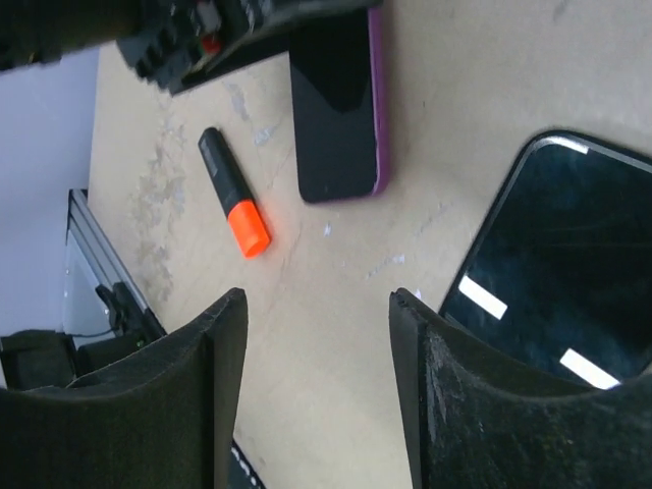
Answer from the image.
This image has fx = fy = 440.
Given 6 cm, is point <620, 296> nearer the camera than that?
No
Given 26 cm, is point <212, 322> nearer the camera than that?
Yes
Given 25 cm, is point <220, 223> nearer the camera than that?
No
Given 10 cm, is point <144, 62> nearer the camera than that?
No
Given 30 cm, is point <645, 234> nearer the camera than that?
Yes
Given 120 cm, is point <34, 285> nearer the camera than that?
Yes
